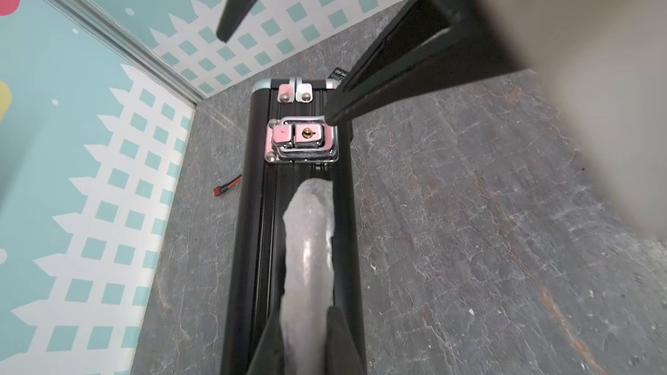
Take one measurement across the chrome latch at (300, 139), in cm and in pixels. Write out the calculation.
Real size ≈ 2.5 cm
Edges: (300, 116), (301, 160)
Apparent size = √((301 - 300)² + (160 - 116)²) = 44 px
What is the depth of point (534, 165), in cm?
26.5
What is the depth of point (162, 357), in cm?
40.7
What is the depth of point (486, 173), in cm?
28.4
